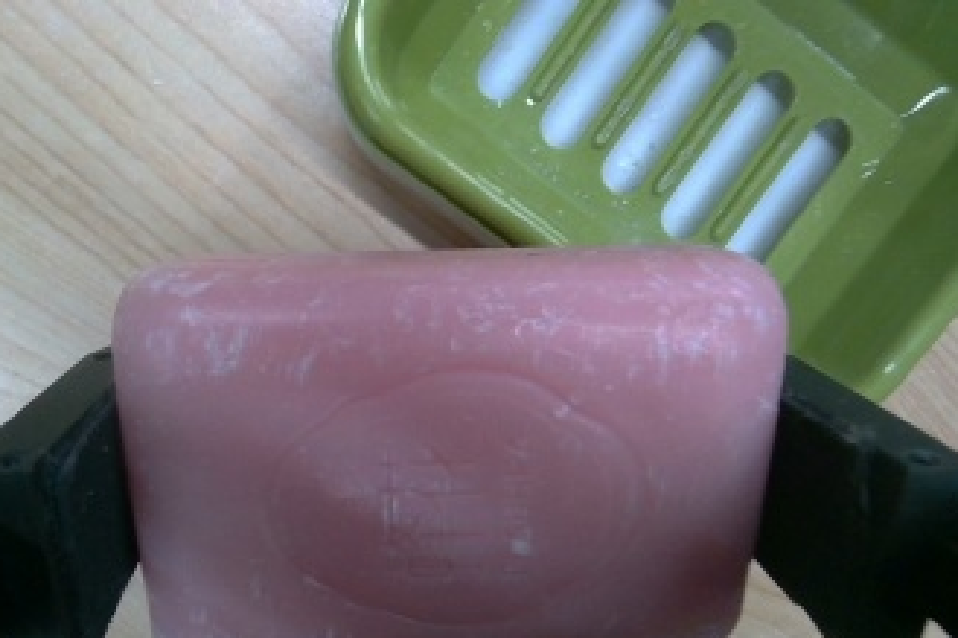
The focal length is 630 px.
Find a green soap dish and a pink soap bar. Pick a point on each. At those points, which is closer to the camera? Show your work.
Green soap dish: at (781, 129), depth: about 14.2 cm
Pink soap bar: at (446, 435), depth: about 6.8 cm
Depths: 6.8 < 14.2
Closer: pink soap bar
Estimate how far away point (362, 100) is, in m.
0.11
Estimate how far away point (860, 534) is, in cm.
6.6
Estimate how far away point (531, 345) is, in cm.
6.5
